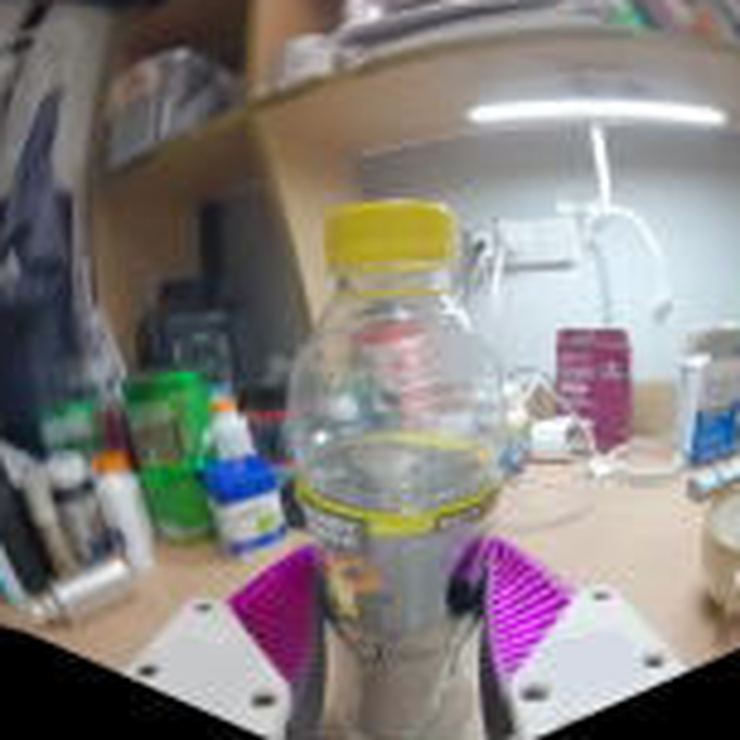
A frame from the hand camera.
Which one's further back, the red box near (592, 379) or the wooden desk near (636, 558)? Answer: red box
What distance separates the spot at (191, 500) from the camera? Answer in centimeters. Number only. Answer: 38.2
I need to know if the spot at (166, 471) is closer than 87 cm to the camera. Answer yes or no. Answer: yes
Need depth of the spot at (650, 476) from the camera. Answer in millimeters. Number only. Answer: 393
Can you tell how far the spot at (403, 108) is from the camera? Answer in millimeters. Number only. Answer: 446
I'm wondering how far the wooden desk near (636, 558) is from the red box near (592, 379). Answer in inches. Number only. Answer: 10.6
